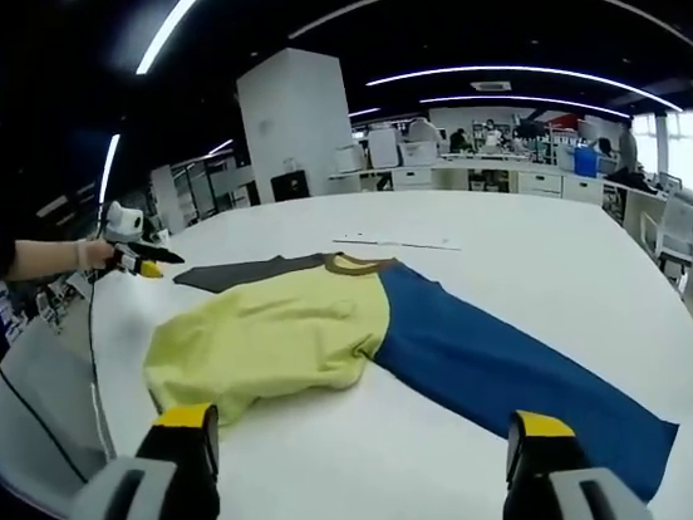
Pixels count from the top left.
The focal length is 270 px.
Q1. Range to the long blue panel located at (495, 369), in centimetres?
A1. 18.8 cm

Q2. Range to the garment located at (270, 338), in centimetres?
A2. 29.7 cm

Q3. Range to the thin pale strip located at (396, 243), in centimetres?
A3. 52.4 cm

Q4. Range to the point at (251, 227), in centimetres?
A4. 98.0 cm

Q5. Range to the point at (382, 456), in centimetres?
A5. 14.4 cm

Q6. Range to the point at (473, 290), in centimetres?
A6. 31.6 cm

